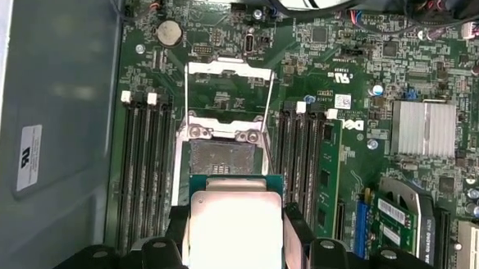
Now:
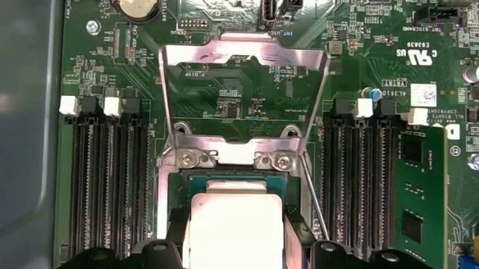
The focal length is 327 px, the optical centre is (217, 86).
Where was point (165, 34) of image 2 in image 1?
[184, 55]
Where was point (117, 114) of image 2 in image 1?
[155, 103]
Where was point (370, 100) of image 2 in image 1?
[304, 102]
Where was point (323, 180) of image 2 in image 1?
[277, 151]
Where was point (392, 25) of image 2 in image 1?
[326, 57]
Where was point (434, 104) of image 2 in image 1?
[348, 107]
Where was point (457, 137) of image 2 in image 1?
[361, 128]
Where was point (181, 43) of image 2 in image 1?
[194, 61]
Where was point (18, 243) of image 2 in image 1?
[95, 174]
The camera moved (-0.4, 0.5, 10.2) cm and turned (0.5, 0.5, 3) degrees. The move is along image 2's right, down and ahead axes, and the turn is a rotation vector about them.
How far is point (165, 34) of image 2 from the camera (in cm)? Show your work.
Same point in image 1: (184, 55)
Lens distortion: small
Without the rotation = (184, 55) rotated by (-0.5, -0.5, -3) degrees = (180, 60)
Shift in y = 60 − 34 = 26 px
Pixels from centre = 60 − 86 = -26 px
Depth = (focal length × move down − pixels from centre × move ahead) / shift = (327 × 0.5 − (-26) × 10.2) / 26 = (163.5 − (-265.2)) / 26 = 428.7 / 26 = 16.5 cm
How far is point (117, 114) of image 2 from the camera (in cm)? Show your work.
Same point in image 1: (155, 103)
Lens distortion: small
Without the rotation = (155, 103) rotated by (-0.5, -0.5, -3) degrees = (153, 109)
Shift in x = 153 − 117 = 36 px
Pixels from centre = 153 − 217 = -64 px
Depth = (focal length × move right − pixels from centre × move ahead) / shift = (327 × (-0.4) − (-64) × 10.2) / 36 = (-130.8 − (-652.8)) / 36 = 522 / 36 = 14.5 cm
